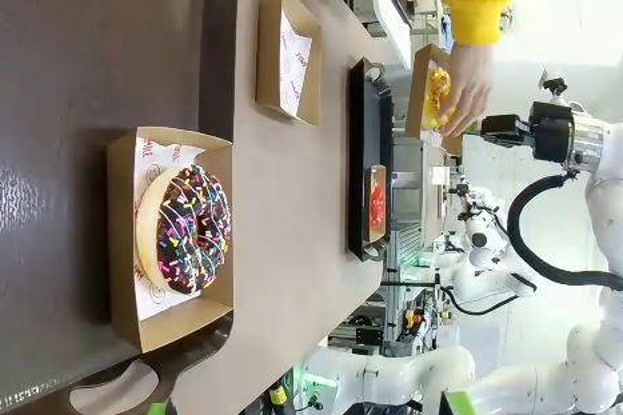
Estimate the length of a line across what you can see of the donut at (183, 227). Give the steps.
Real size ≈ 8.9 cm
Opposite edges: (183, 168), (183, 292)
Size in pixels = 292 − 168 = 124 px
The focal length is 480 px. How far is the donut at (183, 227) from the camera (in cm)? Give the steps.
Distance = focal length × real size ÷ size in pixels = 480 × 8.9 ÷ 124 = 34.5 cm
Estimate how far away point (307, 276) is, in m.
0.688
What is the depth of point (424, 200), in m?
2.497
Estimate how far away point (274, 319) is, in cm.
58.4
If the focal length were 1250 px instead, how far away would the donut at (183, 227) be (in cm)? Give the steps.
Distance = focal length × real size ÷ size in pixels = 1250 × 8.9 ÷ 124 = 89.7 cm
